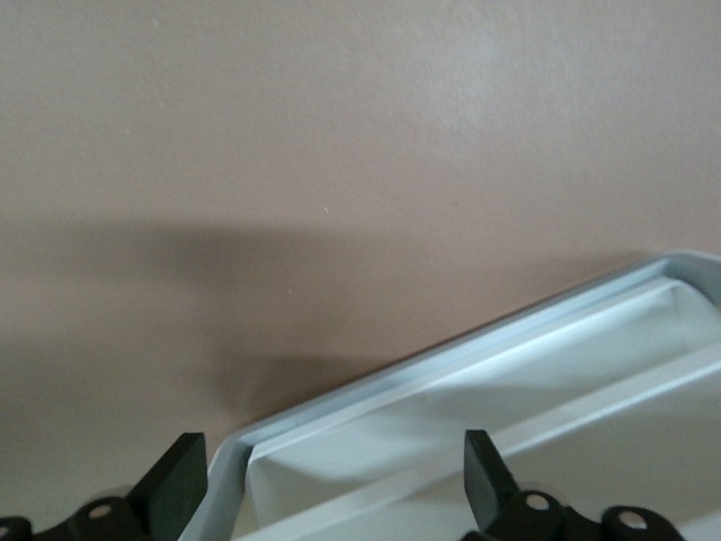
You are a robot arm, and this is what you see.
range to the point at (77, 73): 0.21 meters
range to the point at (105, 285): 0.24 meters
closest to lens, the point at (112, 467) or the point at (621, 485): the point at (621, 485)
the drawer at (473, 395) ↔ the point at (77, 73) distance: 0.25 meters
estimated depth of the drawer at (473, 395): 0.23 meters
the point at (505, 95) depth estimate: 0.22 meters
